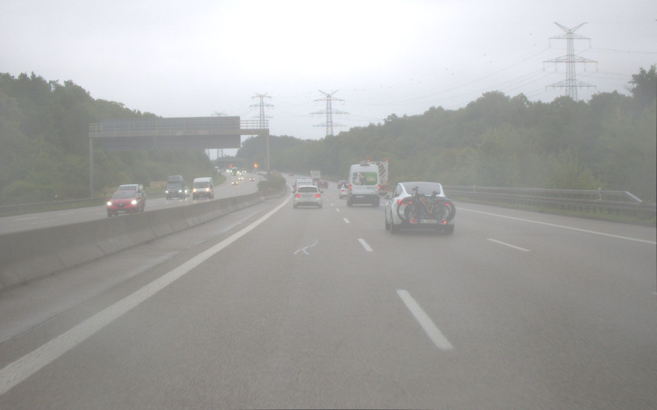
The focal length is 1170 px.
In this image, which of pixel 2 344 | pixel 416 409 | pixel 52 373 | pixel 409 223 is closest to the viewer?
pixel 416 409

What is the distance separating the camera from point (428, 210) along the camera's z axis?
33423 mm

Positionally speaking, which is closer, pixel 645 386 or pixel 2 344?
pixel 645 386

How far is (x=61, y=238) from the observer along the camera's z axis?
20.8 meters

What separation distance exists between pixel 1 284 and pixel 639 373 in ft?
32.2

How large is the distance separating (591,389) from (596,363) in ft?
4.80

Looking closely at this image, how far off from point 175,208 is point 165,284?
18382 mm

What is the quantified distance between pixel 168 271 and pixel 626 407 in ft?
42.9

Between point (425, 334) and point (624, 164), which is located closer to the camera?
point (425, 334)

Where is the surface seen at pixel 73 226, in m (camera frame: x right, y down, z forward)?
(-4.68, 0.47, 21.69)

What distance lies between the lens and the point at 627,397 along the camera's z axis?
844cm

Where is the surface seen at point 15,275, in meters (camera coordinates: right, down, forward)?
(-4.57, 1.10, 17.24)

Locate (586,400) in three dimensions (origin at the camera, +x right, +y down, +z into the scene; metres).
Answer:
(1.83, 1.40, 8.24)

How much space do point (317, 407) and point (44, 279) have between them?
11530 millimetres

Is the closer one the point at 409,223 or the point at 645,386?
the point at 645,386

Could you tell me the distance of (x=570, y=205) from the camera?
2420 inches

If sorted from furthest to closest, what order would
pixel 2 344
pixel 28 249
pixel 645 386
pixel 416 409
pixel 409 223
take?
pixel 409 223 → pixel 28 249 → pixel 2 344 → pixel 645 386 → pixel 416 409

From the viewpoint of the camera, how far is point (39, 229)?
19.5 m

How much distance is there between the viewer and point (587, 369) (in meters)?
9.71

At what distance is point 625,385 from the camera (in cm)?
889

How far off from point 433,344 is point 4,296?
7182mm

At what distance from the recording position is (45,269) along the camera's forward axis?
736 inches

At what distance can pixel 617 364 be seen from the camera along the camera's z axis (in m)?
9.87
